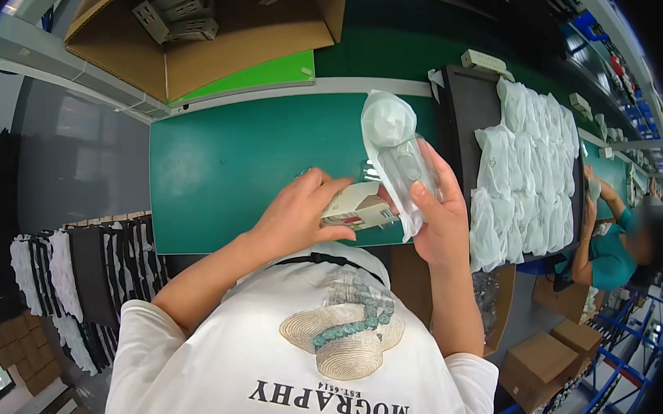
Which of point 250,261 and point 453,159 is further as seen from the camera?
point 453,159

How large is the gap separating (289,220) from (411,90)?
44.6 cm

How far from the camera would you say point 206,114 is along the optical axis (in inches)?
19.54

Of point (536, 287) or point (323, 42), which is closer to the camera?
point (323, 42)

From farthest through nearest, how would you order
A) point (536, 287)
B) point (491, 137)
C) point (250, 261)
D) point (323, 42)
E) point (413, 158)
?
point (536, 287)
point (323, 42)
point (491, 137)
point (250, 261)
point (413, 158)

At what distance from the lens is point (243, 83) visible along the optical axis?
464 mm

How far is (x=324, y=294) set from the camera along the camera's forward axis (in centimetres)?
23.4

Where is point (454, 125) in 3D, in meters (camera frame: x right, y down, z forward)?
(0.237, -0.159, 0.410)

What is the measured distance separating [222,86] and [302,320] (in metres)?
0.51

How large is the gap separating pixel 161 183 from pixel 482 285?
1206mm

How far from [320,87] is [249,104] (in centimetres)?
16.4

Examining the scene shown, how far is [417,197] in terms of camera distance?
0.23m

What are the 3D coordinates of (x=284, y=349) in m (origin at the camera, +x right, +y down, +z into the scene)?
(-0.035, 0.111, 0.165)

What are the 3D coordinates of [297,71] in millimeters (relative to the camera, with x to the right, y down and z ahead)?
(-69, -298, 473)

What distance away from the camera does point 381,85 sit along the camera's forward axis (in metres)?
0.51

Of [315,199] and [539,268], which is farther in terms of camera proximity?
[539,268]

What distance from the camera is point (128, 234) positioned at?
0.78 m

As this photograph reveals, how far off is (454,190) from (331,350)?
7.51 inches

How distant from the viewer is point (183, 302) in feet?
0.79

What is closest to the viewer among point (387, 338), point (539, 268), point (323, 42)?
point (387, 338)

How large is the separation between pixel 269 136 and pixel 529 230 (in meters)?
0.62

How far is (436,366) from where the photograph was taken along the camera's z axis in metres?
0.18

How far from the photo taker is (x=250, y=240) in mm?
279
